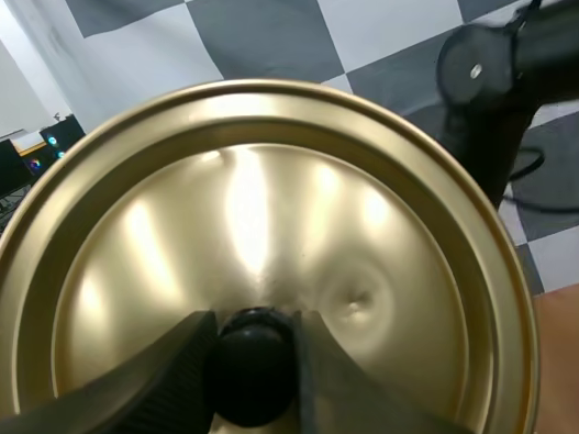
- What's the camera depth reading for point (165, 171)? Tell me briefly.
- Relative to the camera, point (165, 171) sits at a depth of 153 millimetres.
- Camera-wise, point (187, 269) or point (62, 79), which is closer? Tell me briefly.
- Of point (62, 79) and point (187, 269), the one nearer the lens is point (187, 269).
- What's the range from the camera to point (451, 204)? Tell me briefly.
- The camera is separated from point (451, 204) by 142 millimetres.
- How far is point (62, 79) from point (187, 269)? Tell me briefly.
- The Euclidean distance from point (62, 79) to point (187, 269) measures 568 millimetres.
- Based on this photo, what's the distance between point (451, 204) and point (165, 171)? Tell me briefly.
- A string stretched from point (451, 204) to point (165, 171) would measure 100 millimetres.
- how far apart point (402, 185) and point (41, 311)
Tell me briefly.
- The distance from point (402, 185) to point (41, 311) is 130 millimetres.
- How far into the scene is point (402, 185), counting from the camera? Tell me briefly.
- In this image, the depth of point (402, 185) is roughly 148 millimetres.
